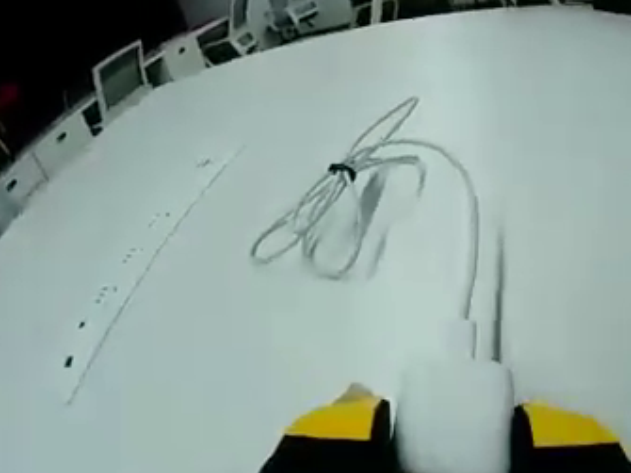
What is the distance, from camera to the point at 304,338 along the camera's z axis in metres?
0.192

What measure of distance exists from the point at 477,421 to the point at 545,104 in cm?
28.2

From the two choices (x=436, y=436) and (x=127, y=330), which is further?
(x=127, y=330)

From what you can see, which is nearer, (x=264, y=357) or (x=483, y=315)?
(x=483, y=315)

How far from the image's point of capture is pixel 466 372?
106mm

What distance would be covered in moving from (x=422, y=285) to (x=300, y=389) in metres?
0.077

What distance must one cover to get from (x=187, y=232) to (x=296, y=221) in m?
0.105

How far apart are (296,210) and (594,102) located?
253mm

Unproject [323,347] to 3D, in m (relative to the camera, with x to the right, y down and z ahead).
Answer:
(0.002, 0.052, 0.184)

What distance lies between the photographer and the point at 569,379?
0.123 meters

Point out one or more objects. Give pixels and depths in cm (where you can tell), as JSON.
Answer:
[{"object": "white Type-C cable", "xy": [347, 200]}, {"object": "white charger adapter", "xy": [451, 417], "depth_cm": 9.8}]

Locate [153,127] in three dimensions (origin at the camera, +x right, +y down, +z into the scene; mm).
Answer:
(-297, -179, 644)

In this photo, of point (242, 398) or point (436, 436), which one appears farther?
point (242, 398)

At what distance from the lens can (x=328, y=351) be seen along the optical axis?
18.1 cm

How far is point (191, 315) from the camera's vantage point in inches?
9.34

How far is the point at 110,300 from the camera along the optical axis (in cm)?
28.6

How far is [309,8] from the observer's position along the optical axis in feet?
12.165

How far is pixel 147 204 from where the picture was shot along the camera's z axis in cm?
39.1
